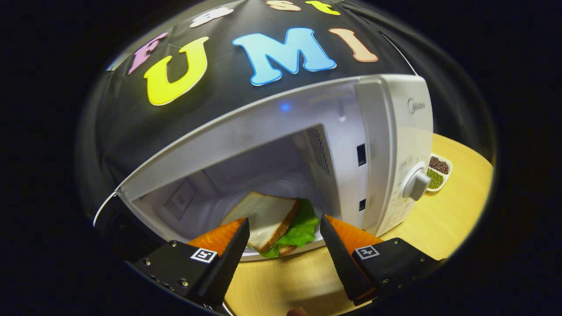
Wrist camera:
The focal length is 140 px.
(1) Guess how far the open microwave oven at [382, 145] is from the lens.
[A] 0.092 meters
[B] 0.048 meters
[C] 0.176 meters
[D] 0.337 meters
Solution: A
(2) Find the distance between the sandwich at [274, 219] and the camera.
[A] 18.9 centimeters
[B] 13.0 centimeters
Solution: A
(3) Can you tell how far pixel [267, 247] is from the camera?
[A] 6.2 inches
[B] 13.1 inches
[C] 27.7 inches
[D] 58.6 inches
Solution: A
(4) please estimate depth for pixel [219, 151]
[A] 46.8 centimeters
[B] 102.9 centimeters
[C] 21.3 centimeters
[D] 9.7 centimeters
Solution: D
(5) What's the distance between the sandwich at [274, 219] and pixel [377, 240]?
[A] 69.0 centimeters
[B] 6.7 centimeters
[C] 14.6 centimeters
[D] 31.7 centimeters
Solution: C
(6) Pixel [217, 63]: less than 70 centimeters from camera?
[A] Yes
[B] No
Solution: A
